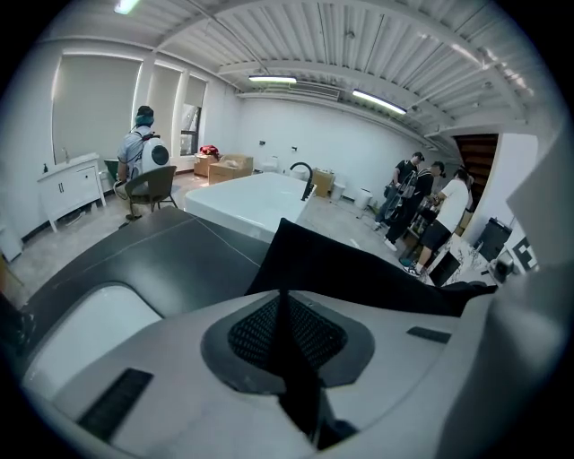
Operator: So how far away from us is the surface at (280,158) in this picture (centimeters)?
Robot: It's roughly 419.0 cm from the lens.
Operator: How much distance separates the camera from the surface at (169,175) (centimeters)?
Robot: Roughly 98.6 cm.
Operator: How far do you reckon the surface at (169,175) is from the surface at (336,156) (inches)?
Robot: I get 162.8 in.
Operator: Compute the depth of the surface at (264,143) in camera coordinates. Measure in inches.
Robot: Close to 161.8 in.
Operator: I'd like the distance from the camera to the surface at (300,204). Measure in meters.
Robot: The camera is 1.036 m from the surface at (300,204).
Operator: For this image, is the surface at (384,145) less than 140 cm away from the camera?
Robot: Nope
